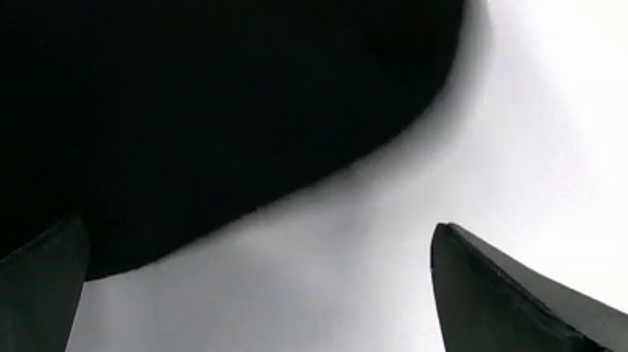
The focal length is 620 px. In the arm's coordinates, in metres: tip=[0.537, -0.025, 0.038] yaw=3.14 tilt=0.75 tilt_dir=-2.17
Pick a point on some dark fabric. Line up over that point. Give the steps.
Dark fabric: pixel (197, 64)
Going straight down, the gripper lands at: (236, 216)
Error right in the picture ~ -0.011 m
Error up in the picture ~ 0.040 m
Picture right, in the arm's axes = (cos(yaw), sin(yaw)) = (cos(3.14), sin(3.14)) = (-1.000, 0.002)
Picture up, in the arm's axes = (-sin(yaw), cos(yaw)) = (-0.002, -1.000)
Move = error right * picture right + error up * picture up = -0.011 * (-1.000, 0.002) + 0.040 * (-0.002, -1.000) = (0.011, -0.040) m
Target = tip + move = (0.537, -0.025) + (0.011, -0.040) = (0.548, -0.065) m
Length of the move = sqrt(0.011**2 + (-0.040)**2) = 0.041 m
Lined up before the move (within 0.02 m)? 0.041 >= 0.02, so no
